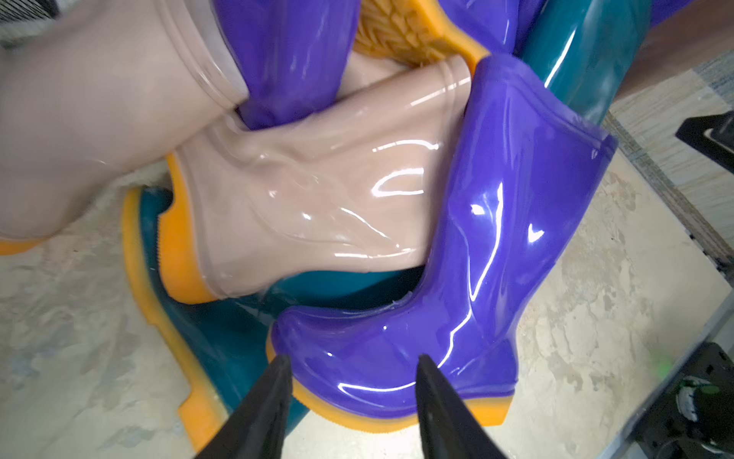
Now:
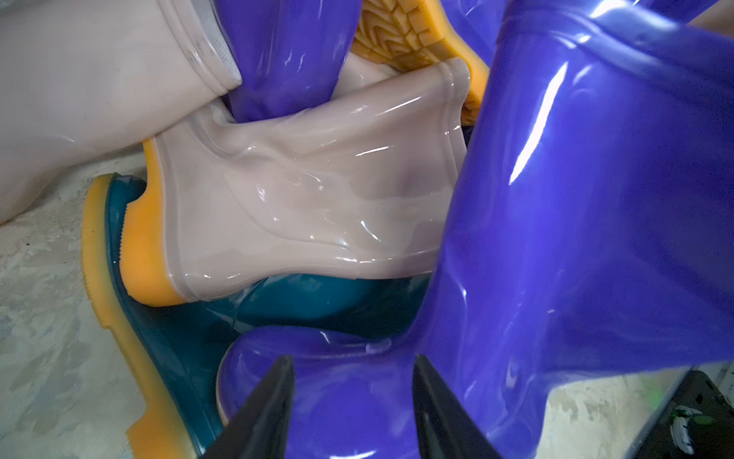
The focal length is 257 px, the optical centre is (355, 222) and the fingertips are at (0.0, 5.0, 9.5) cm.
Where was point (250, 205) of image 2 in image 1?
[268, 211]
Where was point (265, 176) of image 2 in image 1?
[279, 182]
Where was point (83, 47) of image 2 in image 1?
[106, 79]
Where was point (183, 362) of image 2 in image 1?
[217, 350]
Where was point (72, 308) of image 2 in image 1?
[119, 305]
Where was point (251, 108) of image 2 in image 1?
[261, 115]
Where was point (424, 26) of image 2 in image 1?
[423, 27]
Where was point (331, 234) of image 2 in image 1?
[342, 233]
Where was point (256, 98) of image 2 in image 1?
[264, 106]
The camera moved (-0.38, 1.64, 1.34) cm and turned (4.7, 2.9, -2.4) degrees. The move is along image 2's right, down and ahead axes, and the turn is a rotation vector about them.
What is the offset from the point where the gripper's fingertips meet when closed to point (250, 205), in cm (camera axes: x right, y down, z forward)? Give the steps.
In image 1: (268, 211)
Lens distortion: small
Without the rotation = (268, 211) rotated by (-4.7, -2.9, 2.4) degrees = (253, 228)
Disparity in y = 228 - 205 = 23 px
Pixels from centre = 228 - 222 = 6 px
Depth = (focal length * move down - pixels from centre * move ahead) / disparity = (257 * 1.64 - 6 * 1.34) / 23 = (421.48 - 8.04) / 23 = 413.44 / 23 = 18.0 cm
Right of the camera = (x - centre x) * depth / focal length = (250 - 355) * 18.0 / 257 = -7.4 cm
Down from the camera = (y - centre y) * depth / focal length = (205 - 222) * 18.0 / 257 = -1.2 cm
Offset = (right, down, depth) - fingertips = (-7.4, -1.2, 18.0) - (0.0, 5.0, 9.5) = (-7.4, -6.2, 8.5) cm
Between the fingers? no
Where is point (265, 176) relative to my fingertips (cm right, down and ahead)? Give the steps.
In image 1: (279, 182)
Lens distortion: small
Without the rotation = (279, 182) rotated by (-4.7, -2.9, 2.4) degrees = (267, 199)
Disparity in y = 199 - 176 = 23 px
Pixels from centre = 199 - 222 = -23 px
Depth = (focal length * move down - pixels from centre * move ahead) / disparity = (257 * 1.64 - (-23) * 1.34) / 23 = (421.48 - (-30.82)) / 23 = 452.3 / 23 = 19.7 cm
Right of the camera: about -6.9 cm
Down from the camera: about -3.3 cm
Offset = (right, down, depth) - fingertips = (-6.9, -3.3, 19.7) - (0.0, 5.0, 9.5) = (-6.9, -8.3, 10.2) cm
Between the fingers? no
